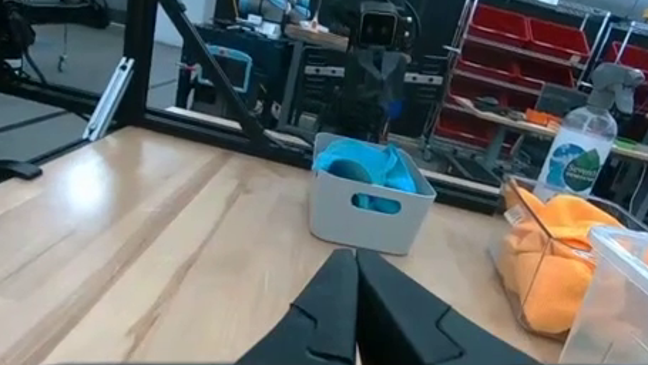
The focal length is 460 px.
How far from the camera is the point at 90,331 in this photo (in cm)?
30.8

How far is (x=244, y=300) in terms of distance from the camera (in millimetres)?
386

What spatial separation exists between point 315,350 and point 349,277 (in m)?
0.028

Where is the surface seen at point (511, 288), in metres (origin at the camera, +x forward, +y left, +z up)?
(0.503, -0.204, -0.116)

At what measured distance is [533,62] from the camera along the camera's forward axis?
150.88 inches

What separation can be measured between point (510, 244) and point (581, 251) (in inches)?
2.99

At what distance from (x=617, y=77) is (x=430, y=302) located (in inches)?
26.08

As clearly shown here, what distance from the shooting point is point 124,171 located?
572 mm

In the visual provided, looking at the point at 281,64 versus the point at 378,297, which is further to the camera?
the point at 281,64

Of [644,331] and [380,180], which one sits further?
[380,180]

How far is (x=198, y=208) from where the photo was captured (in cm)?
52.4

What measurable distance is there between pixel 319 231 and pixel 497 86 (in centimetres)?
373.5

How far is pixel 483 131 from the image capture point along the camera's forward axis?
3773 millimetres

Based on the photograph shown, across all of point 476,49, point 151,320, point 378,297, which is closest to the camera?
point 378,297

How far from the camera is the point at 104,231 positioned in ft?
1.411

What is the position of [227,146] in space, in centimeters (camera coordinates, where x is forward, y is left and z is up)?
(74.7, 15.8, 5.9)

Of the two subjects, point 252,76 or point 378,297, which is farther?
point 252,76

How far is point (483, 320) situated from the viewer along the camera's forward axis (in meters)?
0.449

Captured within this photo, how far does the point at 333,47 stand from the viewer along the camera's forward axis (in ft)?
8.838

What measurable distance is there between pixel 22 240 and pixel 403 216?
14.43 inches

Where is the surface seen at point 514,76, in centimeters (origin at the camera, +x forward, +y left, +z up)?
(380.6, -156.0, 86.8)

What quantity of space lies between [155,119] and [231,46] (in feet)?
6.453

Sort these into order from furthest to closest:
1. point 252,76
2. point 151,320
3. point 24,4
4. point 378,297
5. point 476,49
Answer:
point 476,49 → point 252,76 → point 24,4 → point 151,320 → point 378,297
